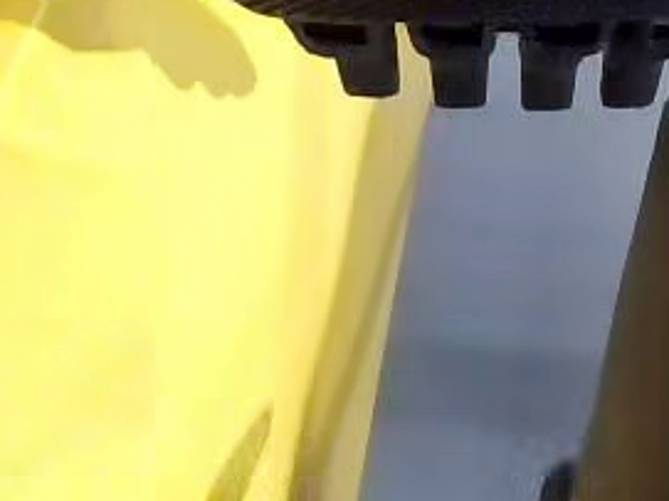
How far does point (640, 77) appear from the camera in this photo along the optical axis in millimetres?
100

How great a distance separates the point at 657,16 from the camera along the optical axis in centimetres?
6.7

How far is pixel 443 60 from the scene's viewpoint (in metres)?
0.108

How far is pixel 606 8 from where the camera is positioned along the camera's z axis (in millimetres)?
65
